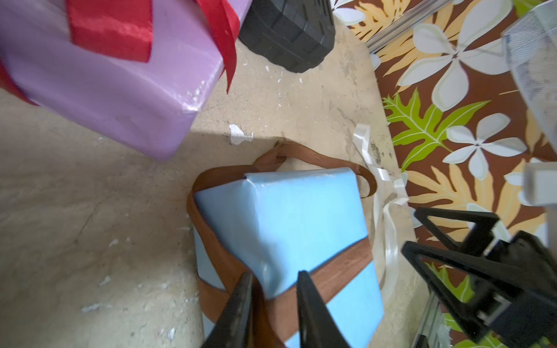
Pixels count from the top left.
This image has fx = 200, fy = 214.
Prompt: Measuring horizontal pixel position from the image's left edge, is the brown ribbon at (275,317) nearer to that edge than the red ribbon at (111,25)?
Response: no

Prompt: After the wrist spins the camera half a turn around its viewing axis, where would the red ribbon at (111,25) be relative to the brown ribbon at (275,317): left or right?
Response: right

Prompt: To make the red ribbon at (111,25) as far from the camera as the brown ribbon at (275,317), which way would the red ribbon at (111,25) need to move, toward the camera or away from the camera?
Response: away from the camera

